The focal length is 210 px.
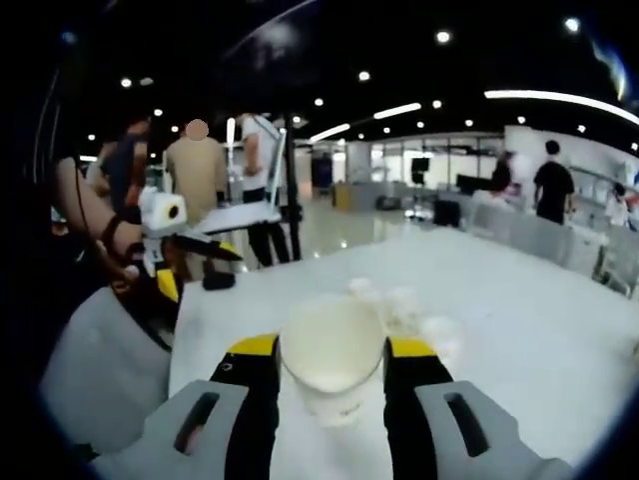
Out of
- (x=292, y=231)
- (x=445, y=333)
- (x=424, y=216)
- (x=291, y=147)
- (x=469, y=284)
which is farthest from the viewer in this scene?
(x=424, y=216)

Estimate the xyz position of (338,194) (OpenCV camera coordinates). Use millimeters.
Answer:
(225, -1229, 5245)

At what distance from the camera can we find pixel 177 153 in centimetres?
104.5

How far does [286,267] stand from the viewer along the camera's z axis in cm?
61.4

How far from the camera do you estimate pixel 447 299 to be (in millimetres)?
419

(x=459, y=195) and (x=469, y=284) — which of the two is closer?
(x=469, y=284)

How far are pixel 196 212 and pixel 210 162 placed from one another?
362 millimetres

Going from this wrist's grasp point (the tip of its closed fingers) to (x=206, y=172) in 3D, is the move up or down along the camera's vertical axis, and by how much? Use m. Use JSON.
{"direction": "up", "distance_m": 0.542}

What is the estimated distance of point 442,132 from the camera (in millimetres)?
4257

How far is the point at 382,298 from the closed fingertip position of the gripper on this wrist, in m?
0.216

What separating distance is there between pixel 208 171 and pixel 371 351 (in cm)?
152.3

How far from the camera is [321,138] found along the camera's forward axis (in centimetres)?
539.4

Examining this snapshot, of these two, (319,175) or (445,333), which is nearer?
(445,333)

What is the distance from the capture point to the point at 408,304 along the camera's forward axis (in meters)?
0.290

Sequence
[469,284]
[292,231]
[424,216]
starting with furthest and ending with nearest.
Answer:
[424,216] → [292,231] → [469,284]

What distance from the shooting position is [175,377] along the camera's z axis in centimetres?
21.1

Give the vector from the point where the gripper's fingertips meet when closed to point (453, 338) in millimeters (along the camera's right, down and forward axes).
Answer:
(146, 66, 89)

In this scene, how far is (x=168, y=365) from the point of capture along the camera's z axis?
228mm

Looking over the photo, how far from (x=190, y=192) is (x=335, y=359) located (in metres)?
1.503

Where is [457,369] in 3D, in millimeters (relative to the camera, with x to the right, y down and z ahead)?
(195, 192, 236)

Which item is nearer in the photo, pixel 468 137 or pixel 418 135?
pixel 468 137

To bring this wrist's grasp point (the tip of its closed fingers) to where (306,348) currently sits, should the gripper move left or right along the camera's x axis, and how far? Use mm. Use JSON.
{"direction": "left", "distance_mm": 24}

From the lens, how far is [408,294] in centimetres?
31.0

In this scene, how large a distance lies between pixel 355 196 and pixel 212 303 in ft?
16.037

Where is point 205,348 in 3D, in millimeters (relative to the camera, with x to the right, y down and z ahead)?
(-217, 182, 287)

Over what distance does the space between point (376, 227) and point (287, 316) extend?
373.0 cm

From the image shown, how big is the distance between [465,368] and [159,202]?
55.7 cm
